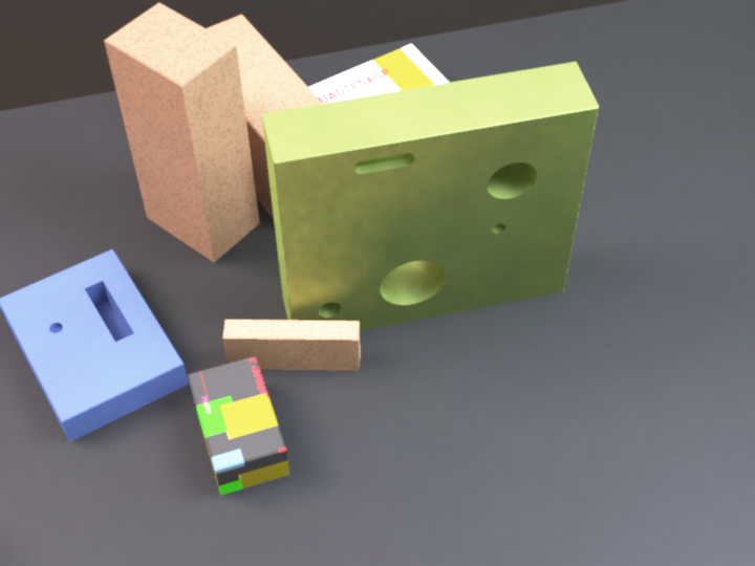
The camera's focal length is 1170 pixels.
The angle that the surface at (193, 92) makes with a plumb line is 0 degrees.
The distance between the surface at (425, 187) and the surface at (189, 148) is 123 mm.
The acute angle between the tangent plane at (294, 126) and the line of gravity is 90 degrees.
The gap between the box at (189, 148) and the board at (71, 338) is 36 mm.
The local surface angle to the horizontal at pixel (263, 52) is 0 degrees.
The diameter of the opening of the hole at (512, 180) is 24 mm.
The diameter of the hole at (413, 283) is 35 mm.
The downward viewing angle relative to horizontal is 52 degrees.
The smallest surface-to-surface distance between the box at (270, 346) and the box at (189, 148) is 61 mm.
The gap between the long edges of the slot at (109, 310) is 10 mm.
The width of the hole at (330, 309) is 12 mm.
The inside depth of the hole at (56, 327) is 4 mm.
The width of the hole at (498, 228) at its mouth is 7 mm.
